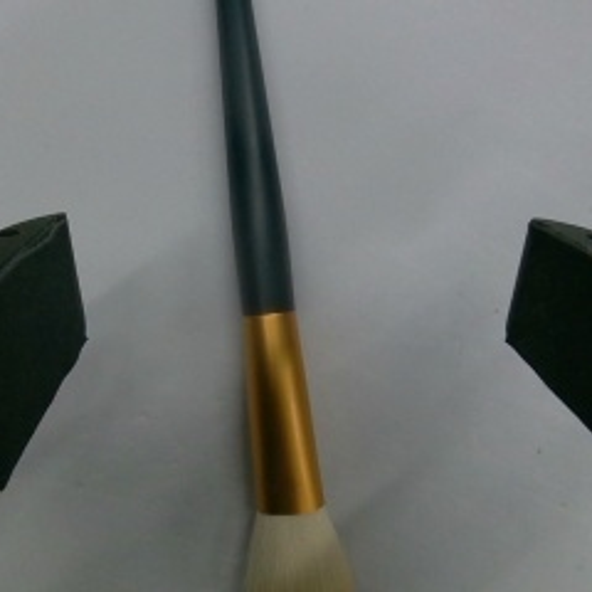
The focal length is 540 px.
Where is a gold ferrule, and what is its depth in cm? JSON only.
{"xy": [289, 492], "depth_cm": 12.1}
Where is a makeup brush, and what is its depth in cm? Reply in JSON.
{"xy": [297, 558], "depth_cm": 12.1}
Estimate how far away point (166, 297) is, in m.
0.131
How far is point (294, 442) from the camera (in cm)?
12.3
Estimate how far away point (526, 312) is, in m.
0.093
